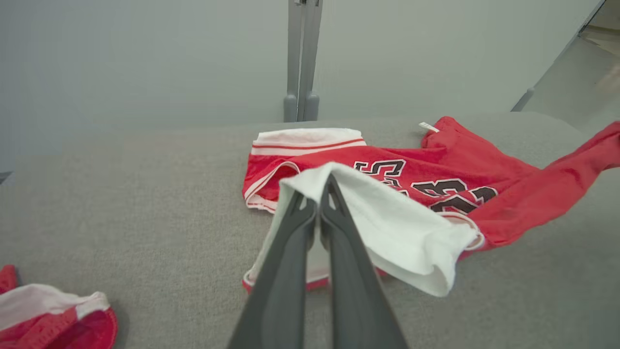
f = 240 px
Operator: Give an estimate of the distance between pixel (142, 246) and pixel (204, 50).
A: 0.48 metres
B: 0.23 metres
Robot: A: 0.48 metres
Operator: What distance is pixel (160, 124) from the camera at?
A: 0.43 metres
B: 0.66 metres
Robot: B: 0.66 metres
Operator: 0.3 metres: is pixel (204, 50) farther than that from the camera?
A: Yes
B: No
Robot: A: Yes
Operator: Figure out whether pixel (548, 204) or pixel (524, 300) is nearer the camera.
A: pixel (548, 204)
B: pixel (524, 300)
Robot: A: pixel (548, 204)
Operator: Using depth, how far is pixel (524, 300) from pixel (548, 204)?
A: 0.11 metres
B: 0.06 metres
C: 0.21 metres
Robot: A: 0.11 metres
Operator: Is pixel (505, 13) nearer the camera than pixel (145, 329) is?
A: Yes
B: No
Robot: B: No
Operator: What's the depth of pixel (142, 246) in this frame?
A: 0.14 metres
B: 0.23 metres
Robot: B: 0.23 metres
